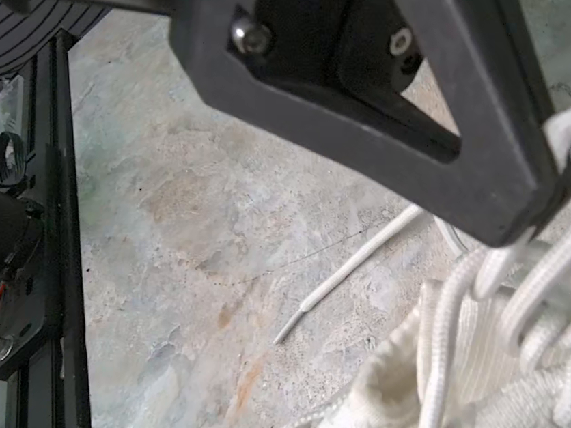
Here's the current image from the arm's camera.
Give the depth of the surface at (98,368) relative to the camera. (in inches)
12.2 inches
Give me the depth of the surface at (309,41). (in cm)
10.1 centimeters
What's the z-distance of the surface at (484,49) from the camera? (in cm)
6.6 centimeters
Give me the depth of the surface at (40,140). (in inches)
20.1 inches
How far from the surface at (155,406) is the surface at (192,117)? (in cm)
19.5 centimeters
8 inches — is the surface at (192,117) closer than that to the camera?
No
